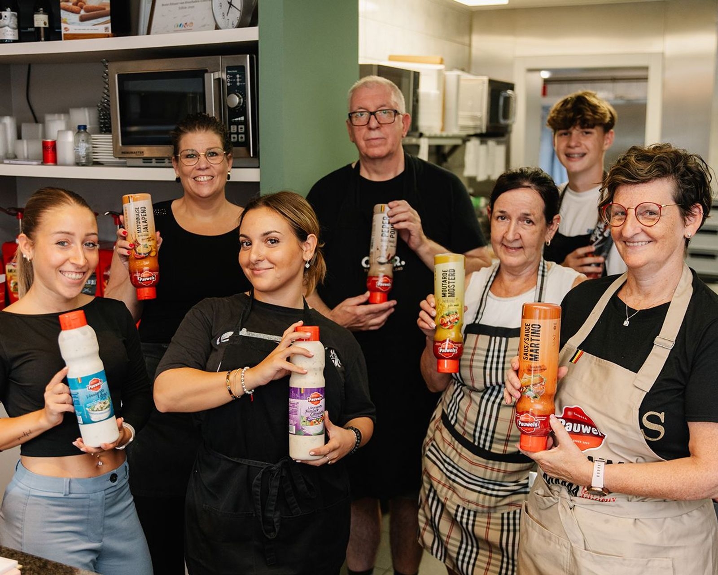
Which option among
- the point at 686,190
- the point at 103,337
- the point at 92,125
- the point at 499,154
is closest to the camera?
the point at 686,190

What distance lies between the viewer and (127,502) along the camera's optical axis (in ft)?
6.28

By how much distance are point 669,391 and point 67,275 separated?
1345 mm

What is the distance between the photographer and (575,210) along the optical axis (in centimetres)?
280

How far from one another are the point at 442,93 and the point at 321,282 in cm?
297

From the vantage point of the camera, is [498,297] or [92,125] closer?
[498,297]

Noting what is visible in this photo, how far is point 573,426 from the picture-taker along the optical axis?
167cm

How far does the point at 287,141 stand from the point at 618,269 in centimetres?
121

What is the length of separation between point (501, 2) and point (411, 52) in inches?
42.5

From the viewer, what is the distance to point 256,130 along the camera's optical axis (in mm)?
2652

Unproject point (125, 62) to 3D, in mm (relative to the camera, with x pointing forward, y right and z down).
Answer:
(2805, -860, -829)

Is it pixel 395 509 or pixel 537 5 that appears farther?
pixel 537 5

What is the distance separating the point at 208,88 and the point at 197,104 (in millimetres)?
92

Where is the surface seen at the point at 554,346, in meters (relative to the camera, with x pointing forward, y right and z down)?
(1.59, 0.41, 0.12)

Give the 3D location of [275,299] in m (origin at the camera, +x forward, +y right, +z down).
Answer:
(1.89, -0.21, 0.03)

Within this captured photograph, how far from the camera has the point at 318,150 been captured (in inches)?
112

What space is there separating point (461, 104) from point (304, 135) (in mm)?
2623

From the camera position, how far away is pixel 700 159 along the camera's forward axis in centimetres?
160

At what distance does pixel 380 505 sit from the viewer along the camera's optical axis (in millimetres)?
3758

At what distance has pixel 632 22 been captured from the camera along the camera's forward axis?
570 cm

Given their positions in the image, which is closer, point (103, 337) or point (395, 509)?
point (103, 337)

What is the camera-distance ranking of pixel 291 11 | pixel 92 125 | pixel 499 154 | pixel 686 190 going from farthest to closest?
1. pixel 499 154
2. pixel 92 125
3. pixel 291 11
4. pixel 686 190

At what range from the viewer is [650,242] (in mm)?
1534
